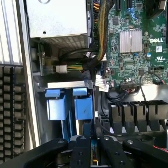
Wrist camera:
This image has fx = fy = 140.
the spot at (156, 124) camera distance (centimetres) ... 23.0
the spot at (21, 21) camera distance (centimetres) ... 14.3
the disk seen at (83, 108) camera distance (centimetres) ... 16.8
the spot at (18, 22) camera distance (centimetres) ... 14.3
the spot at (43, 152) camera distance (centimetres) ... 8.7
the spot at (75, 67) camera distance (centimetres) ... 22.6
